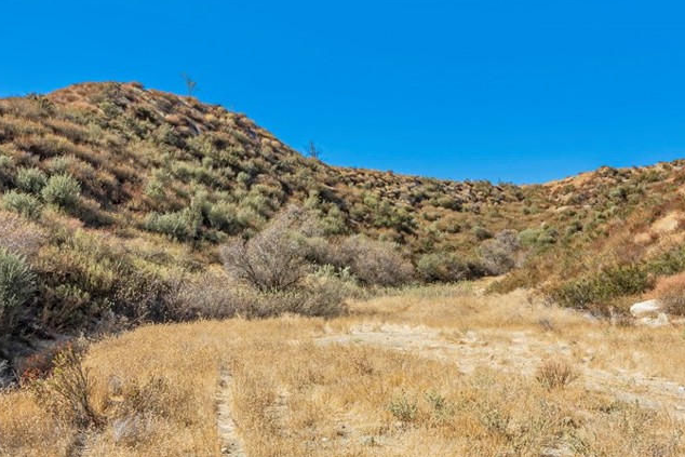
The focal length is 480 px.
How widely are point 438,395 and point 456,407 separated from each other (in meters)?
0.38

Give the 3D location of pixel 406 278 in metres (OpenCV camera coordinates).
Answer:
(3.99, 3.09, 28.53)

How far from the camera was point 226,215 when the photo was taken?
28587 mm

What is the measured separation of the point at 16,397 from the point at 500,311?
48.5 ft

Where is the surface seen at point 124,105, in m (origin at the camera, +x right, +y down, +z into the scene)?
(-17.14, -9.58, 42.52)

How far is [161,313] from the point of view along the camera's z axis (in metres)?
14.3

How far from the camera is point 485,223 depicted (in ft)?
137

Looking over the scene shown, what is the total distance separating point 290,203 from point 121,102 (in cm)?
1767

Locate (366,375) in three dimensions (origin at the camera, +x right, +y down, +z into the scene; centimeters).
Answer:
(42, 242, 763)

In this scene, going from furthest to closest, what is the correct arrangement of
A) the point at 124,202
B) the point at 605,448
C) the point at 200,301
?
the point at 124,202 > the point at 200,301 > the point at 605,448

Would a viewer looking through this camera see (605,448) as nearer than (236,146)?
Yes

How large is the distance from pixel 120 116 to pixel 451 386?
38818mm

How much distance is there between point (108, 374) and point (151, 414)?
193 cm

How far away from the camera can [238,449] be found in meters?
5.27

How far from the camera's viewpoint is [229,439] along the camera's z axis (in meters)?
5.59

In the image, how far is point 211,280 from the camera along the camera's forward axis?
58.0 feet

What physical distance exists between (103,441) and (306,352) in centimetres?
451

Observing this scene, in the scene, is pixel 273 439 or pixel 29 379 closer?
pixel 273 439

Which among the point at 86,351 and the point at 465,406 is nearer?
the point at 465,406

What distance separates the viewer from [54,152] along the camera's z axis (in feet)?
90.2

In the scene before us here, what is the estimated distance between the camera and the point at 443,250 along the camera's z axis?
35.0 m

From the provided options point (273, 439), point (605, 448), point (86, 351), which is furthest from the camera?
point (86, 351)

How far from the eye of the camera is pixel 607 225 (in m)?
23.9
